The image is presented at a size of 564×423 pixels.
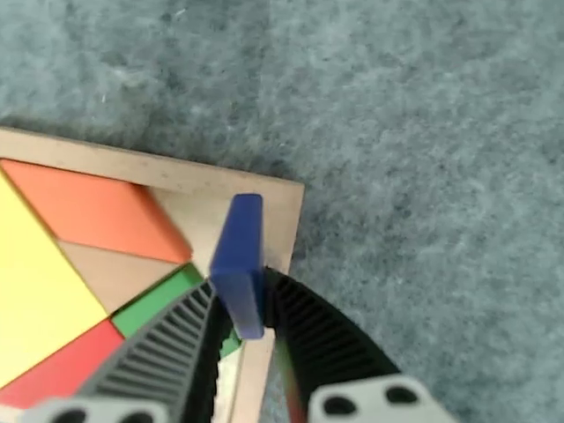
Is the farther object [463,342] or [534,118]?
[463,342]

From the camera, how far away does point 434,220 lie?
13.6 centimetres

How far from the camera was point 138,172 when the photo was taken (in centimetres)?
13.8

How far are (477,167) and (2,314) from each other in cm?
18.0

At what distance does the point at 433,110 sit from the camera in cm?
12.9

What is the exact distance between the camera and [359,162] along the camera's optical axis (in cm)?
13.5

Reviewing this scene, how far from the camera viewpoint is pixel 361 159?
135mm

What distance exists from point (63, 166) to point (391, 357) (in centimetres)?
13.8

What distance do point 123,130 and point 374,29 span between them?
0.303 feet

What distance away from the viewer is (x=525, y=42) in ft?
0.40

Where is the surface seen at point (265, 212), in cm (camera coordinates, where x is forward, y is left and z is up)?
(13.7, 0.5, 0.0)

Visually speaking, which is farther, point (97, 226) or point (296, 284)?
point (97, 226)

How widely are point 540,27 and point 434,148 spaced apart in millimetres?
46

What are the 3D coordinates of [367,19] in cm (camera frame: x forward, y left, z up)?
(12.5, -2.7, 6.1)

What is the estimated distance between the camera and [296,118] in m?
0.14

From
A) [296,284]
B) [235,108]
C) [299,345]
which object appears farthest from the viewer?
[235,108]

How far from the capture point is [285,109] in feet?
0.44
